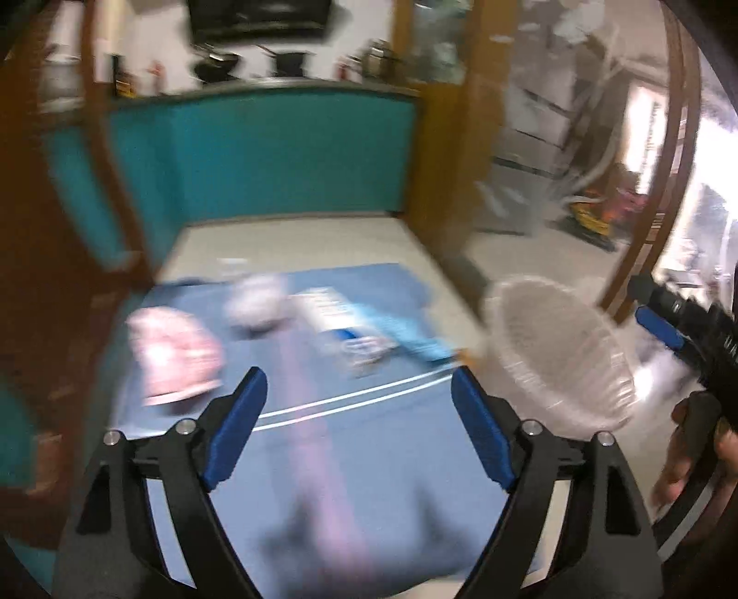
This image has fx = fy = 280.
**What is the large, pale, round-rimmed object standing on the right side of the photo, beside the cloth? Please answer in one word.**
Basket

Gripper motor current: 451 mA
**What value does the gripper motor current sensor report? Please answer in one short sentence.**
The gripper motor current is 451 mA.

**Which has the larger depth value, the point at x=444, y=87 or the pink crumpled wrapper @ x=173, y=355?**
point at x=444, y=87

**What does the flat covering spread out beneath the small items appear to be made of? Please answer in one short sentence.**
It appears to be made of fabric.

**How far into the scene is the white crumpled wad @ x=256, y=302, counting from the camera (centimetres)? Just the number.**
32

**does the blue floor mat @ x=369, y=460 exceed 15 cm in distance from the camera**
Yes

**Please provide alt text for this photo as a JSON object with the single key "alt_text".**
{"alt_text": "A blurry view past two gripper fingers of several small items lying on a cloth on the floor, with a kitchen counter in the background."}

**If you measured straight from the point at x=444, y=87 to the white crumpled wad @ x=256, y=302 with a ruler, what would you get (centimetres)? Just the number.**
131

